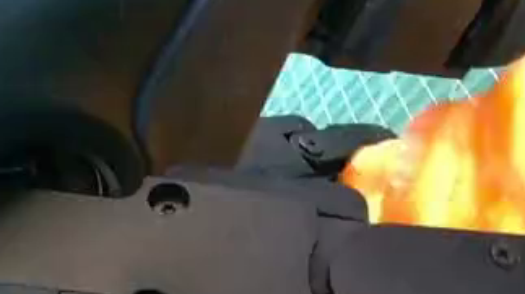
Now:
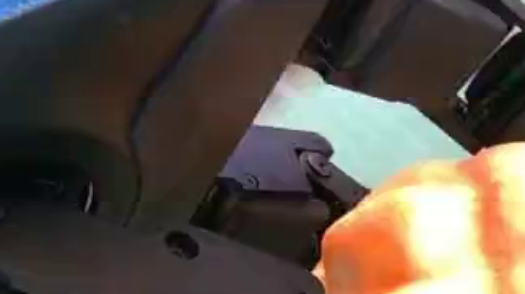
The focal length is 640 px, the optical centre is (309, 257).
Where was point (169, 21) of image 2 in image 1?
on the gripper
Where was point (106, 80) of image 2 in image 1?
on the gripper
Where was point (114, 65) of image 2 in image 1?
on the gripper
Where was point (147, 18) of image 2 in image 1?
on the gripper
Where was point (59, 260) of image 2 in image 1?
on the gripper
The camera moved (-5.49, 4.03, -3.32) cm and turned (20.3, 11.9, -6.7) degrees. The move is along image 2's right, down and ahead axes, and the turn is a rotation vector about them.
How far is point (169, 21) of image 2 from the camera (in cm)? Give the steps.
Match in image 1: it moves with the camera, so can't triangulate
Depth ≈ 6.1 cm
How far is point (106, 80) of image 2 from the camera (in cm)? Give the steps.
Match in image 1: it moves with the camera, so can't triangulate
Depth ≈ 6.1 cm
